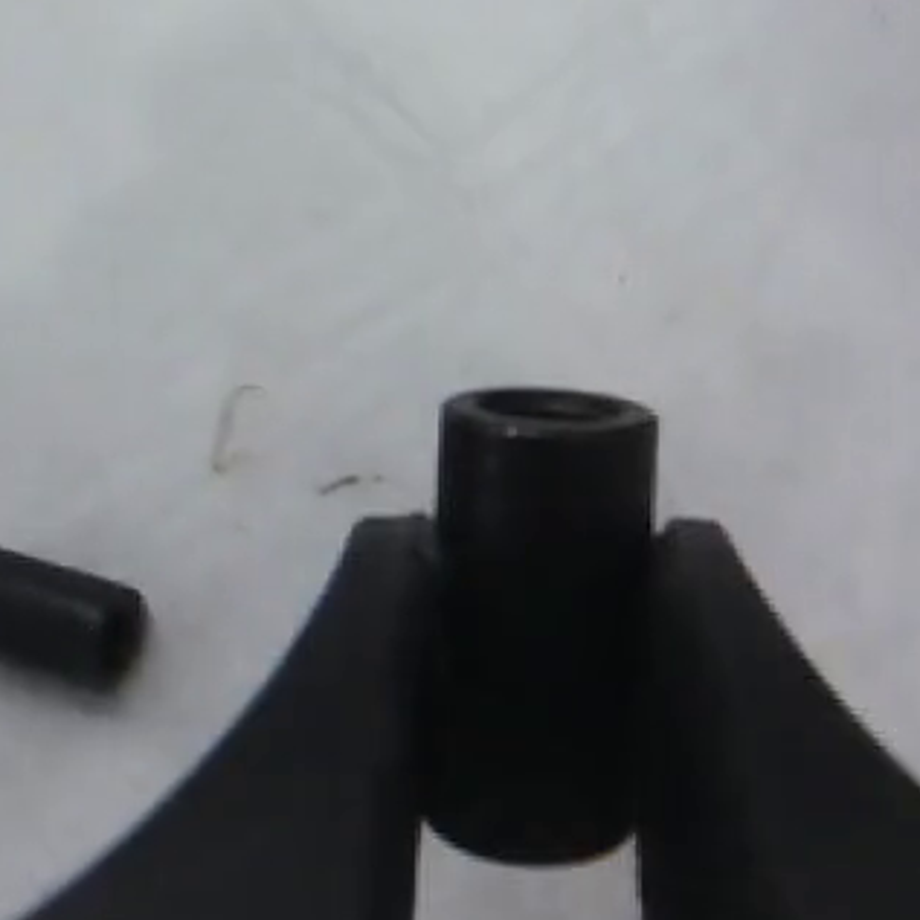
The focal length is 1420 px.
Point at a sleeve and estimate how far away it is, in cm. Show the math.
Position in the image: (541, 657)
Edge pixels: (523, 864), (552, 389)
Size in pixels = sqrt((552 - 523)**2 + (864 - 389)**2) = 476 px
Actual size ~ 3.8 cm
Depth = focal length * actual size / size in pixels = 1420 * 3.8 / 476 = 11.3 cm
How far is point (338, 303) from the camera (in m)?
0.244
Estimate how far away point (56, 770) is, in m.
0.230
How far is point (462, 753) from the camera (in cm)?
10.7
